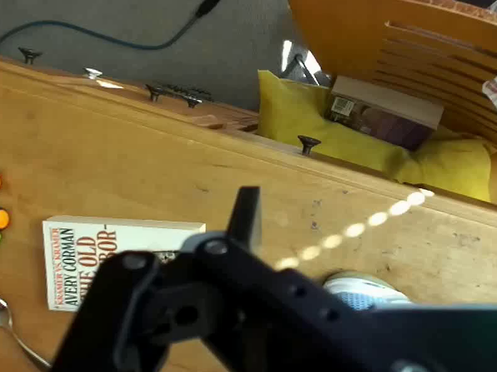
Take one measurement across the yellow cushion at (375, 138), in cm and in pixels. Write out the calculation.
Real span ≈ 37.3 cm
Endpoints: (260, 101), (489, 176)
Span in pixels = √((489 − 260)² + (176 − 101)²) = 241 px
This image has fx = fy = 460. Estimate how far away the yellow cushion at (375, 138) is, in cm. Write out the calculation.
Depth = focal length × real span ÷ span in pixels = 460 × 37.3 ÷ 241 = 71.2 cm
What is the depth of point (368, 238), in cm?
49.5
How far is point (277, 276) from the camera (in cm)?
9.6
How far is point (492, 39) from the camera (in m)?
0.424
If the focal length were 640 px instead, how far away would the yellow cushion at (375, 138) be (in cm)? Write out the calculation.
Depth = focal length × real span ÷ span in pixels = 640 × 37.3 ÷ 241 = 99.1 cm
